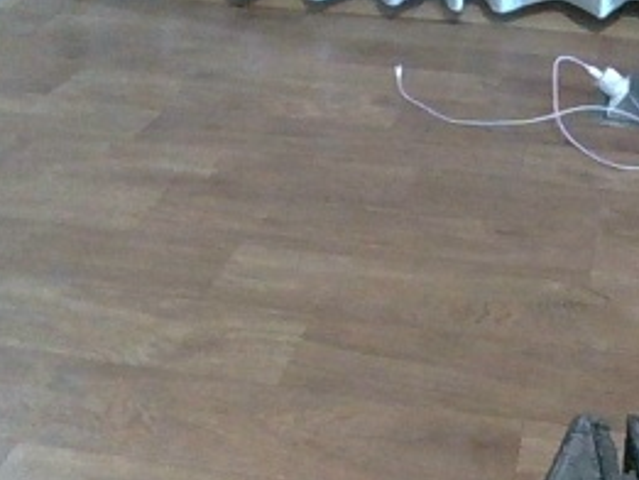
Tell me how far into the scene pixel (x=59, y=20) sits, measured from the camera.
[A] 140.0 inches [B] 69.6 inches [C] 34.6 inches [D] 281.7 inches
B
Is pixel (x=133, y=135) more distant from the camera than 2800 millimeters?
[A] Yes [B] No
B
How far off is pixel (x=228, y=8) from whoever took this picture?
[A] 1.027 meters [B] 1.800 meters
B
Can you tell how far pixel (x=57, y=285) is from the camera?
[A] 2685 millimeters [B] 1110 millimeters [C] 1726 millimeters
B
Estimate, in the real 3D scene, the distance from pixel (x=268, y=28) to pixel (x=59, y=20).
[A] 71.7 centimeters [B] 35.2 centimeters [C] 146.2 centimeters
B
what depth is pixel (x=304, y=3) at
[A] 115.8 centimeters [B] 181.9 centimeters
B
